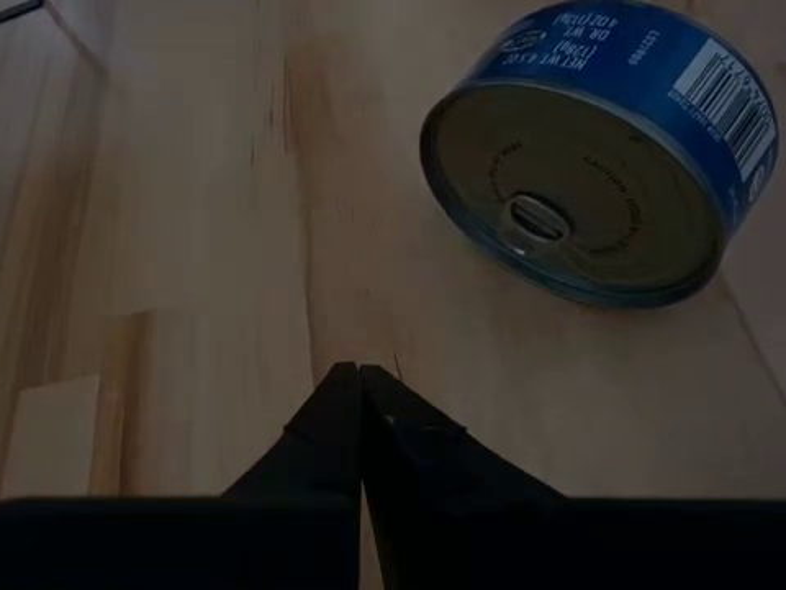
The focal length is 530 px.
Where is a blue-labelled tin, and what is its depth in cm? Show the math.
Position in the image: (600, 141)
Opposite edges: (474, 71), (739, 224)
Span in pixels = √((739 − 474)² + (224 − 71)²) = 306 px
True span ≈ 7.1 cm
Depth = focal length × true span / span in pixels = 530 × 7.1 / 306 = 12.3 cm
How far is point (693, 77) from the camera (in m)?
0.11
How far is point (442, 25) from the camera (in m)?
0.25
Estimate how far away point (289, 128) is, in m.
0.25
